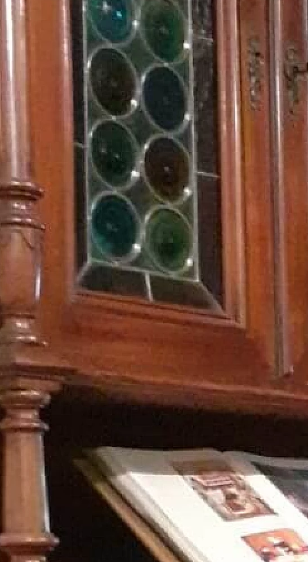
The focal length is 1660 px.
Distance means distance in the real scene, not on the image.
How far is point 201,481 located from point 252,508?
60mm

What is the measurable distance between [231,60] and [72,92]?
0.81 feet

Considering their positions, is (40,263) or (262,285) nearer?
(40,263)

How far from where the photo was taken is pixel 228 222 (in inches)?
66.0

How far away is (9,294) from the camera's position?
137 centimetres

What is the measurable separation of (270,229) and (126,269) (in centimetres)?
22

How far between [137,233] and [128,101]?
0.13 m

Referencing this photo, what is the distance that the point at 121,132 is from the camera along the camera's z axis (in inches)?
62.4

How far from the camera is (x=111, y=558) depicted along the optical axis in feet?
6.05

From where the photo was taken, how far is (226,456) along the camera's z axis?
1.81 metres

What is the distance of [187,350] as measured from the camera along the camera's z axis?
1594 millimetres

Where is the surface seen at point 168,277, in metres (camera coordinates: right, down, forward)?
(0.01, 0.00, 1.62)

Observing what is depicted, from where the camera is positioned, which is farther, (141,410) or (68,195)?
(141,410)

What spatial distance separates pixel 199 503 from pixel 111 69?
44cm

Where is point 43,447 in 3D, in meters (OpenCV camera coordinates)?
(-0.11, 0.16, 1.62)

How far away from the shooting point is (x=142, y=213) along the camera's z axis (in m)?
1.60

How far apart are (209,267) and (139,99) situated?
0.19 meters

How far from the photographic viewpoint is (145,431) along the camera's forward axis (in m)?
1.88

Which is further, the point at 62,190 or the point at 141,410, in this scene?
the point at 141,410

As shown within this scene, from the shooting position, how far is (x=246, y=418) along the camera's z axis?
197 centimetres

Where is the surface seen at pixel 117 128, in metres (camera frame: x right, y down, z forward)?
(-0.03, -0.14, 1.58)
